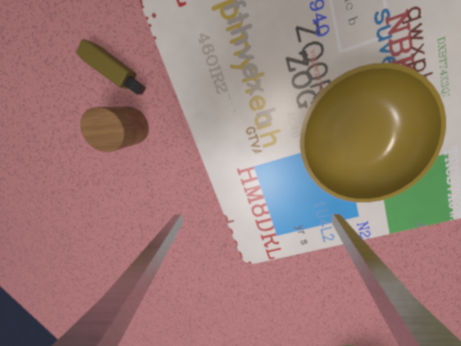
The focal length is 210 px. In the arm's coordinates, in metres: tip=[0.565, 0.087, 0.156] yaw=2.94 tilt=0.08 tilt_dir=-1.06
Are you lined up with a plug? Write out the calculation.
Plug: at (109, 66)
Going straight down, the gripper lands at: (260, 179)
Gap right in the picture ≈ -0.108 m
Gap up in the picture ≈ 0.090 m
Picture right, in the arm's axes = (cos(yaw), sin(yaw)) = (cos(2.94), sin(2.94)) = (-0.980, 0.200)
Picture up, in the arm's axes = (-sin(yaw), cos(yaw)) = (-0.200, -0.980)
Move = gap right * picture right + gap up * picture up = -0.108 * (-0.980, 0.200) + 0.090 * (-0.200, -0.980) = (0.088, -0.110) m
New position = tip + move = (0.565, 0.087) + (0.088, -0.110) = (0.653, -0.023) m
Length of the move = sqrt(0.088^2 + (-0.110)^2) = 0.141 m
Lined up (within 0.02 m)? 0.141 >= 0.02, so no
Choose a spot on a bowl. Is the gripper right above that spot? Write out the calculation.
Bowl: at (372, 132)
Going straight down, the gripper lands at: (260, 179)
Gap right in the picture ≈ 0.087 m
Gap up in the picture ≈ 0.041 m
Picture right, in the arm's axes = (cos(yaw), sin(yaw)) = (cos(2.94), sin(2.94)) = (-0.980, 0.200)
Picture up, in the arm's axes = (-sin(yaw), cos(yaw)) = (-0.200, -0.980)
Move = gap right * picture right + gap up * picture up = 0.087 * (-0.980, 0.200) + 0.041 * (-0.200, -0.980) = (-0.093, -0.023) m
New position = tip + move = (0.565, 0.087) + (-0.093, -0.023) = (0.472, 0.064) m
Length of the move = sqrt((-0.093)^2 + (-0.023)^2) = 0.096 m
Lined up (within 0.02 m)? 0.096 >= 0.02, so no
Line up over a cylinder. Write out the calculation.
Cylinder: at (113, 127)
Going straight down, the gripper lands at: (260, 179)
Gap right in the picture ≈ -0.100 m
Gap up in the picture ≈ 0.048 m
Picture right, in the arm's axes = (cos(yaw), sin(yaw)) = (cos(2.94), sin(2.94)) = (-0.980, 0.200)
Picture up, in the arm's axes = (-sin(yaw), cos(yaw)) = (-0.200, -0.980)
Move = gap right * picture right + gap up * picture up = -0.100 * (-0.980, 0.200) + 0.048 * (-0.200, -0.980) = (0.088, -0.067) m
New position = tip + move = (0.565, 0.087) + (0.088, -0.067) = (0.653, 0.020) m
Length of the move = sqrt(0.088^2 + (-0.067)^2) = 0.111 m
Already lined up (within 0.02 m)? 0.111 >= 0.02, so no
